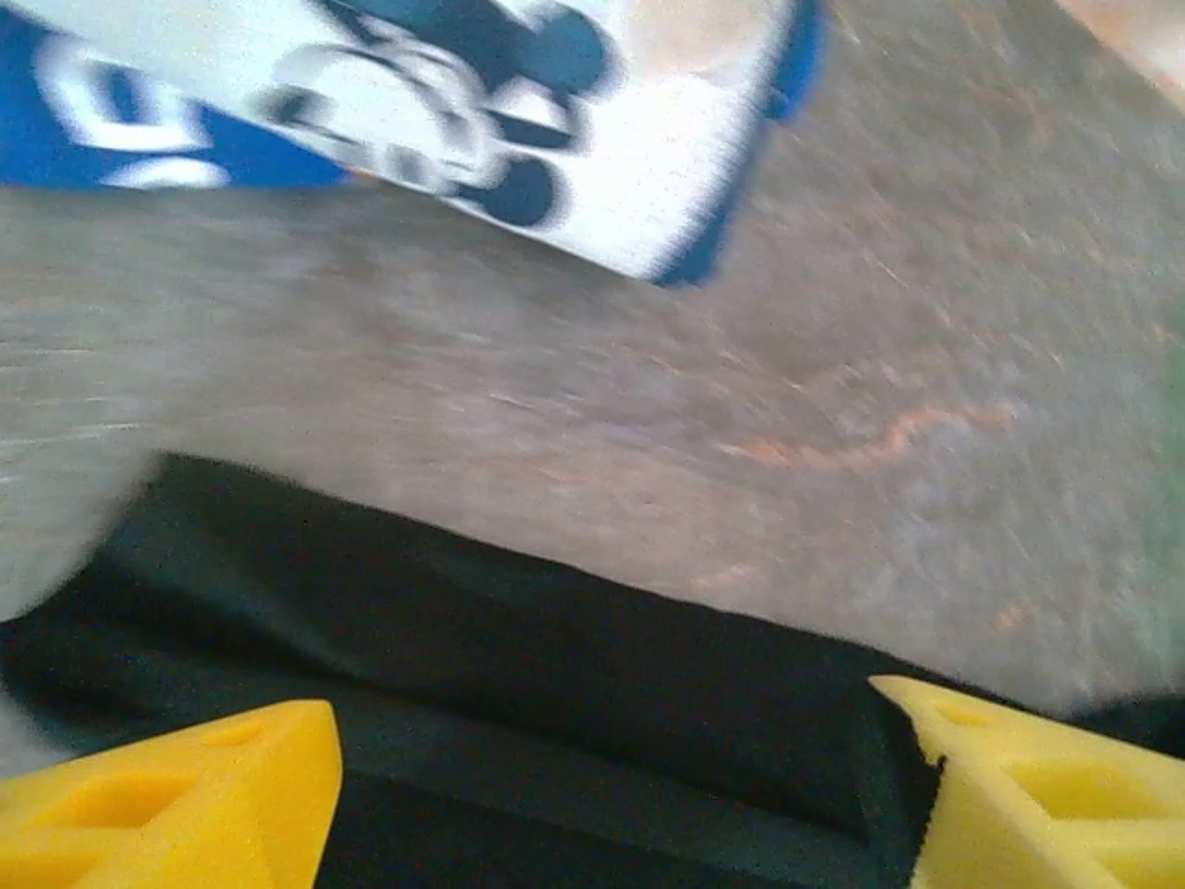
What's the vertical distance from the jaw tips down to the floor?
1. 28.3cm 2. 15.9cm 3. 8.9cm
2.
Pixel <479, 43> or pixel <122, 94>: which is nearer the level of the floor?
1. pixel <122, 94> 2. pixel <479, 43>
1.
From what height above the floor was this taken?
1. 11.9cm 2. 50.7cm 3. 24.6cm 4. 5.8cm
3.
